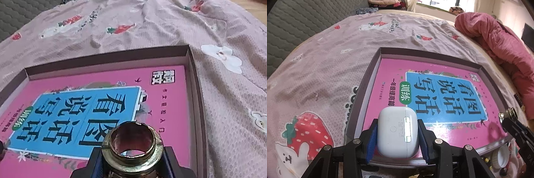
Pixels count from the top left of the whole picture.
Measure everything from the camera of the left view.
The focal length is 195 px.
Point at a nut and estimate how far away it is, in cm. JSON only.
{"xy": [132, 161], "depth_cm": 10.1}
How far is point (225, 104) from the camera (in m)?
0.202
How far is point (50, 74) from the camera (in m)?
0.323
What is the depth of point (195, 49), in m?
0.291
